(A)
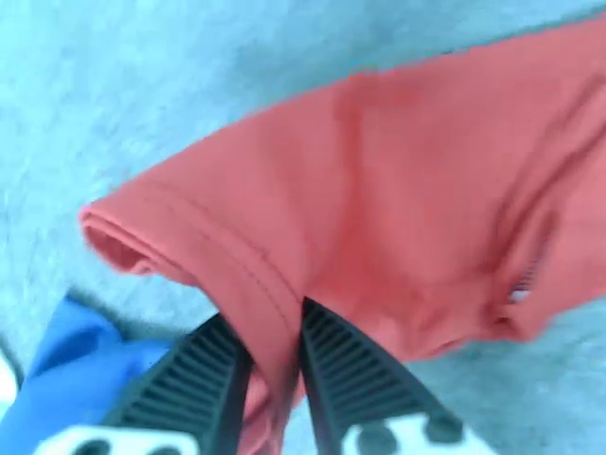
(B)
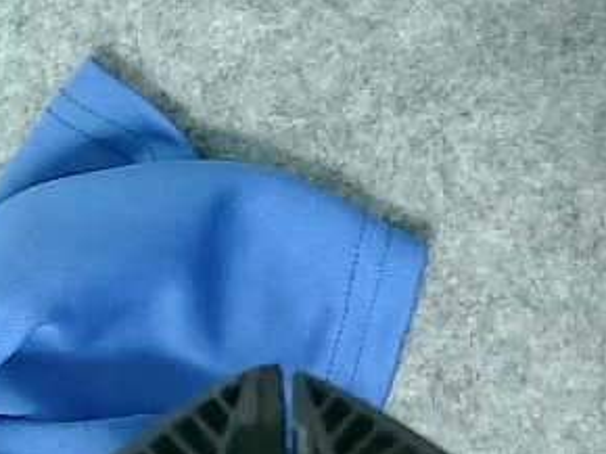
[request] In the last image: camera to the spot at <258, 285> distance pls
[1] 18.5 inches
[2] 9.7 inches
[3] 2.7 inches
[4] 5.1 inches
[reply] [2]
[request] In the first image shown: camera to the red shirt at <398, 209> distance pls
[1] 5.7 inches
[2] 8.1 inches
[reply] [2]
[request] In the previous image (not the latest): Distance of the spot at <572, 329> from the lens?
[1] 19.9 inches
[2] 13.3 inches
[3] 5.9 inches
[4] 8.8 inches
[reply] [4]
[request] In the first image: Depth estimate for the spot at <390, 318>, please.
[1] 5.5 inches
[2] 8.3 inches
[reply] [2]
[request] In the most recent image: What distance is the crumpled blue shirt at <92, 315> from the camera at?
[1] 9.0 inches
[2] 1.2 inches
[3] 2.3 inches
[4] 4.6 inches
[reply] [1]
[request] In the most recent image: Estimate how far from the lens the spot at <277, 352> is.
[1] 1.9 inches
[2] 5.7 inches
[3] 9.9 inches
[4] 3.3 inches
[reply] [3]
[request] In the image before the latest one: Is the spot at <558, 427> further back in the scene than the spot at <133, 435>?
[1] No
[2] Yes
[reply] [2]
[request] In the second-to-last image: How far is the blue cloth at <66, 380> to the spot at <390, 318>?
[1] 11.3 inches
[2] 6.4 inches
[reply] [2]
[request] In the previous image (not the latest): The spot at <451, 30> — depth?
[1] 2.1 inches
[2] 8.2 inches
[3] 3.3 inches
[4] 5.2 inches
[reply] [2]
